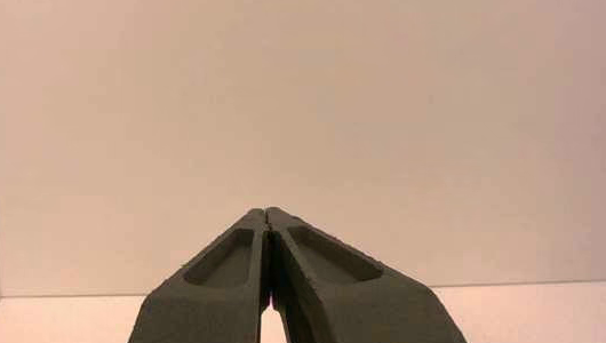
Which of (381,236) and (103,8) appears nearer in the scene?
(103,8)

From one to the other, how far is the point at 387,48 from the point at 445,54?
0.07 metres

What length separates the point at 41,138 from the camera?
0.57m

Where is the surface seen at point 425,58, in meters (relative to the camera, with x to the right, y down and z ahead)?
(0.143, -0.134, 0.602)

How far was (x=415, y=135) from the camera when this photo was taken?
645 millimetres

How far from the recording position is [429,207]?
0.69 metres

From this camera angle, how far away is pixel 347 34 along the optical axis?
1.882ft

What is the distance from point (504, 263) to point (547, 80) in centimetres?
26.7

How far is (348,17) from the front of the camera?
1.854ft

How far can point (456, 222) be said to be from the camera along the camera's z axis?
71.2cm

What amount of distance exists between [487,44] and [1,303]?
71.6 centimetres

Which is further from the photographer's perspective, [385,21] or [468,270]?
[468,270]

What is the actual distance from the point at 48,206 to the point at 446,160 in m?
0.52

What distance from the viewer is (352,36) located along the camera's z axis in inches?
22.63

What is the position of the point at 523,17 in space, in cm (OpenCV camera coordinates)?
(25.3, -18.0, 60.2)

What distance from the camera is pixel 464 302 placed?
72.7cm

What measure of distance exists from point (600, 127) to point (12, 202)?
76.6 centimetres

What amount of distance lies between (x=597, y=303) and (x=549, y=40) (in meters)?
0.38

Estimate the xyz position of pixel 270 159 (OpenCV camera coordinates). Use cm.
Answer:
(-4.3, -1.6, 62.7)

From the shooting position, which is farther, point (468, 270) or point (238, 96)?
point (468, 270)

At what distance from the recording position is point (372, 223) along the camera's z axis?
69.2 cm
